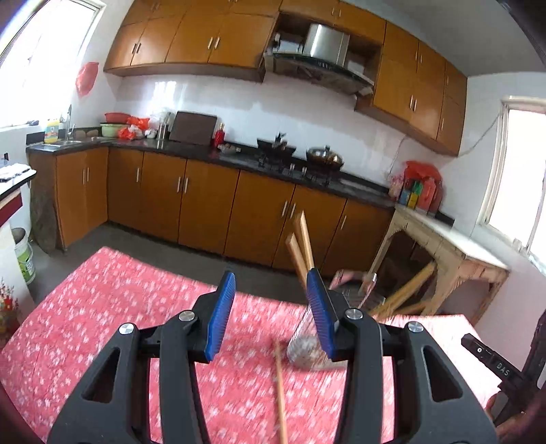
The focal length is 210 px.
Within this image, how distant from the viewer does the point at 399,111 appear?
1.300 m

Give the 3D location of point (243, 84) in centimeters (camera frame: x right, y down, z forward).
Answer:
(-25.9, -122.9, 159.2)

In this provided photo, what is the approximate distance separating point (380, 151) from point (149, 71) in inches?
93.44

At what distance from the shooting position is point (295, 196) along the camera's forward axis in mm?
1379

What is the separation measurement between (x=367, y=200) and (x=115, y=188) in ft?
6.432

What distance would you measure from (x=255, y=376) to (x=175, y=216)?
139.0 centimetres

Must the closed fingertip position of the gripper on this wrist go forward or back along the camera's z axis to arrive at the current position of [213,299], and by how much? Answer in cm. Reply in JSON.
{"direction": "back", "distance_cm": 4.1}

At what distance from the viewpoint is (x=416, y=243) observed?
1.497 meters

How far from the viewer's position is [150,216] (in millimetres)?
1443

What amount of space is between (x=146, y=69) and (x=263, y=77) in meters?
1.117

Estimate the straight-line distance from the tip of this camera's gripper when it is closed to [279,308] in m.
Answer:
0.334

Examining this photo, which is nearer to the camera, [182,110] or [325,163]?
[325,163]

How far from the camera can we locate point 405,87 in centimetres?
121.6

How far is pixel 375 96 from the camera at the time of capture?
50.01 inches

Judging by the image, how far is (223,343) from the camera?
310 millimetres

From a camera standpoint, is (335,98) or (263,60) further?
(335,98)

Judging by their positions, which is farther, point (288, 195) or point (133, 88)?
point (133, 88)

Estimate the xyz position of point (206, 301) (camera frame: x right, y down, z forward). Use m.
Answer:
(-0.030, 0.036, 0.088)

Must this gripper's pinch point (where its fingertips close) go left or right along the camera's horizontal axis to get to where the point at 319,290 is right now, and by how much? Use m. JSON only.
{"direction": "right", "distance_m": 0.023}

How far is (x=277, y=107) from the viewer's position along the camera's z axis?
1.669 meters

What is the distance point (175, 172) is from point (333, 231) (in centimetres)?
118.6

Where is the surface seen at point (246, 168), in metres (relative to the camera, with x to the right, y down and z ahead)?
(-0.163, -0.341, 1.313)

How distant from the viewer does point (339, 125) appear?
5.610 ft

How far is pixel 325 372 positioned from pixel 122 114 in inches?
88.43

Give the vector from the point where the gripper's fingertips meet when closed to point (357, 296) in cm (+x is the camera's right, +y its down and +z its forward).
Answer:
(13.4, 8.2, 16.7)
